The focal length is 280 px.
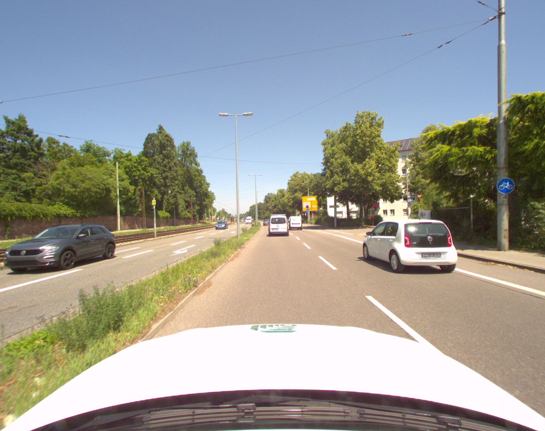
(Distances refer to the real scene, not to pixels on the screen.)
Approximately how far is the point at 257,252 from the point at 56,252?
7.47 meters

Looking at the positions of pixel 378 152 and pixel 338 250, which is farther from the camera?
pixel 378 152

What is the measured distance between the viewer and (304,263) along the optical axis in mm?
9430

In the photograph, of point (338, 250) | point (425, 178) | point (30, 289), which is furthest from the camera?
point (425, 178)

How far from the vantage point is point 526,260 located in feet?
29.7

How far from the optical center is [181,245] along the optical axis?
1737 cm

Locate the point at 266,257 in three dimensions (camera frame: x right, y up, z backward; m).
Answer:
(-0.26, -1.62, -11.05)

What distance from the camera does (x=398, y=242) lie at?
25.4 ft

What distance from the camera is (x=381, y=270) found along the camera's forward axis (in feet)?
26.4

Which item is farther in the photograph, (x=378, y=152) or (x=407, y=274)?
(x=378, y=152)

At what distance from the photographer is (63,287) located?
6.56 metres

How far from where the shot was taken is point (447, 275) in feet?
24.0

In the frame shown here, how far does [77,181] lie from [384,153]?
123 ft

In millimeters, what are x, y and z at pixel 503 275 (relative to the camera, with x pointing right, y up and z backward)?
(5936, -1533, -7366)

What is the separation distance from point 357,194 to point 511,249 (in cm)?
2736

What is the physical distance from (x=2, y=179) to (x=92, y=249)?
4449 centimetres

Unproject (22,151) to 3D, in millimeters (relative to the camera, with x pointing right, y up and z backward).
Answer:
(-38269, 9565, -42924)

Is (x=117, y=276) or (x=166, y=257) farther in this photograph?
(x=166, y=257)

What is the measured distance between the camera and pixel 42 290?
21.4 feet

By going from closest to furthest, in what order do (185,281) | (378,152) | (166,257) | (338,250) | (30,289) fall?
(185,281) < (30,289) < (166,257) < (338,250) < (378,152)

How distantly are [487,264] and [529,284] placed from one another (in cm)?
310

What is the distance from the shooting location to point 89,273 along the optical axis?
27.9ft

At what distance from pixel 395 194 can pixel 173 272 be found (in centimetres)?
3622
